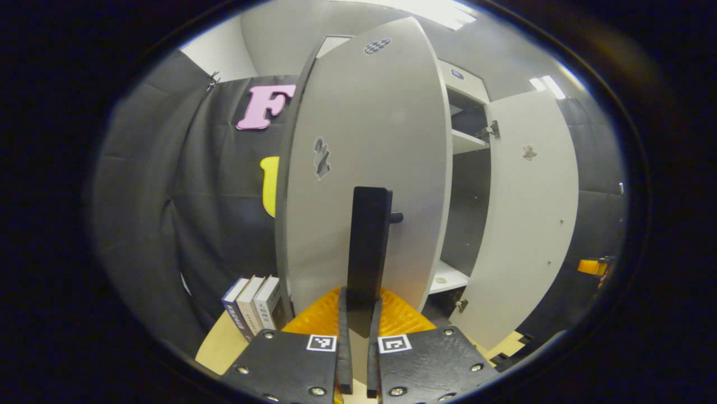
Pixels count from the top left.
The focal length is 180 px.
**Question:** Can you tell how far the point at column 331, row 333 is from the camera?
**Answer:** It's roughly 7.7 cm from the lens.

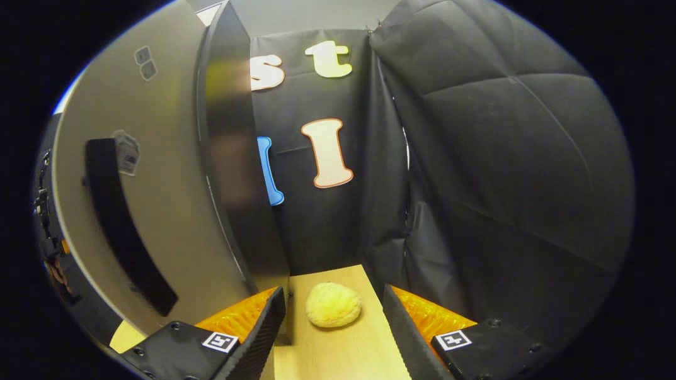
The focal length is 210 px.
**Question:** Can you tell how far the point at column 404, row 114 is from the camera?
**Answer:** It's roughly 67.1 cm from the lens.

